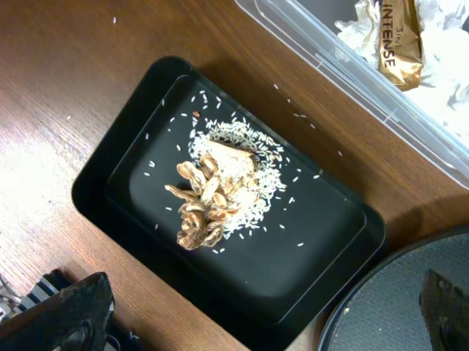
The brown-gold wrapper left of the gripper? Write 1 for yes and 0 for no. 0
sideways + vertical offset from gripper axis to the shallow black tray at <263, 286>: Left 0.006 m; down 0.188 m
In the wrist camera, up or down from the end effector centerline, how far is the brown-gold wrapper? Up 0.066 m
